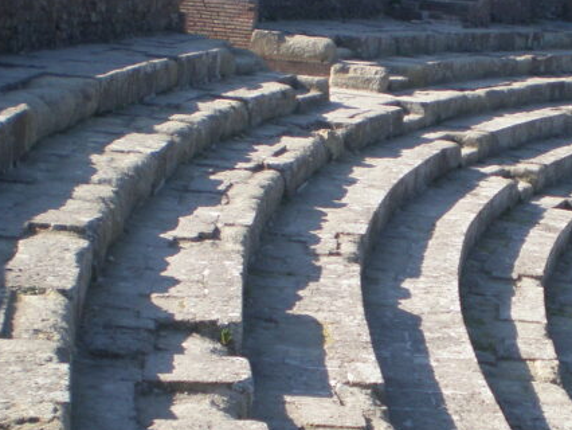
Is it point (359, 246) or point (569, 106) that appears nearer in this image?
point (359, 246)

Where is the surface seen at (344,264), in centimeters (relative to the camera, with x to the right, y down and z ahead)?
(31, 26, 676)

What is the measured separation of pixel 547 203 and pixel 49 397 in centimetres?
691

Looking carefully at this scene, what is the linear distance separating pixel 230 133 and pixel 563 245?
8.33ft

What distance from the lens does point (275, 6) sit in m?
13.7

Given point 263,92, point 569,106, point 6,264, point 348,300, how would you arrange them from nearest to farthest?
point 6,264 → point 348,300 → point 263,92 → point 569,106

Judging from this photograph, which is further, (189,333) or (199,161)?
(199,161)

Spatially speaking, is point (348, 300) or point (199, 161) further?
point (199, 161)

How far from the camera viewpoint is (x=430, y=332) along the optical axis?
6369mm

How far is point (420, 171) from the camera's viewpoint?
929cm

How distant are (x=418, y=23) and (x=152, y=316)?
10.3 metres

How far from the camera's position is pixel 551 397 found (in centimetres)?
618

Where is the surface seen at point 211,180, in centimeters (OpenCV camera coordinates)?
(-42, -19, 744)

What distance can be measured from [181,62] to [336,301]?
369 centimetres

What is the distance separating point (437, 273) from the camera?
729 centimetres

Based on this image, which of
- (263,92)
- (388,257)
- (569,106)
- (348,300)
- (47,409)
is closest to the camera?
(47,409)

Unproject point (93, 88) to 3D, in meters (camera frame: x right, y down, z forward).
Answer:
(-1.11, -0.73, 7.65)

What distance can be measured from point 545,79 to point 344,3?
2.68 metres

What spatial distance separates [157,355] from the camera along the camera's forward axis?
4.71m

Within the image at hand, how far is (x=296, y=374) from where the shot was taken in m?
5.24

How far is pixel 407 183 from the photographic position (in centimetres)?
893

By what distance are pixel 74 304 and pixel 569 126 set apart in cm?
845

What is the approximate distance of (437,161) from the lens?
9719mm
